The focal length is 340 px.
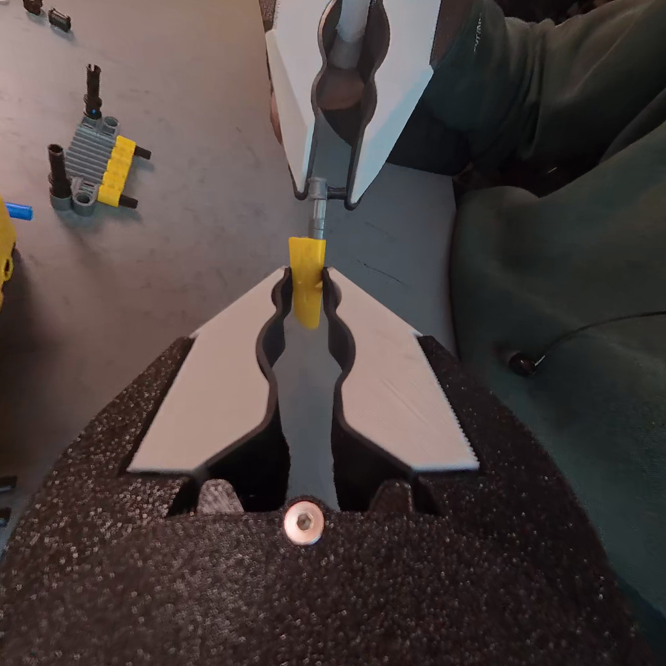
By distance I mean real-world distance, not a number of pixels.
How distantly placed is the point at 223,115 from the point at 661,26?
31.5 centimetres

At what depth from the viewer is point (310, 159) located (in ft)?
0.437

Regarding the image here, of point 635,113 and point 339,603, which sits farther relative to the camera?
point 635,113

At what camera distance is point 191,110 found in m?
0.189

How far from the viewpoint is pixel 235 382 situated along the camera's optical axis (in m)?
0.081

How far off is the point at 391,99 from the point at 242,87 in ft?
0.472

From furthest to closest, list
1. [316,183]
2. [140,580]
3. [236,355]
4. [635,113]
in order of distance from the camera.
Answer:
[635,113] → [316,183] → [236,355] → [140,580]

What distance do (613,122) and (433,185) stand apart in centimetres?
14.5

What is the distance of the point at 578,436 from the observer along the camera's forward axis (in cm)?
18.6

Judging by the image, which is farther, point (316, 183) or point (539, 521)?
point (316, 183)

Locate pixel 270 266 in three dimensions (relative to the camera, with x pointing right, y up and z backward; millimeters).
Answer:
(-35, 38, -186)

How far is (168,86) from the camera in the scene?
0.607ft

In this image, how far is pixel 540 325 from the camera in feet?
0.695

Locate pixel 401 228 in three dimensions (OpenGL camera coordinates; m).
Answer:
(0.053, 0.083, -0.264)

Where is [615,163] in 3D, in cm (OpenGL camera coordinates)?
(18.1, 11.0, -22.2)

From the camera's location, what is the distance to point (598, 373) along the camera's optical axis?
186 millimetres

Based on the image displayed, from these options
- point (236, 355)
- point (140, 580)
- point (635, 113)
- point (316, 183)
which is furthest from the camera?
point (635, 113)

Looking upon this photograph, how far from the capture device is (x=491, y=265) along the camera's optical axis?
25.1 centimetres

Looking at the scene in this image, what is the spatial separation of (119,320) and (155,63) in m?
0.165

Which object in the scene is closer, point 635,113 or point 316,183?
point 316,183

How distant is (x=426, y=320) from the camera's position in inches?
9.59

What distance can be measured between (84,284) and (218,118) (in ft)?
0.444

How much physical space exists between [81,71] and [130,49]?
0.038m
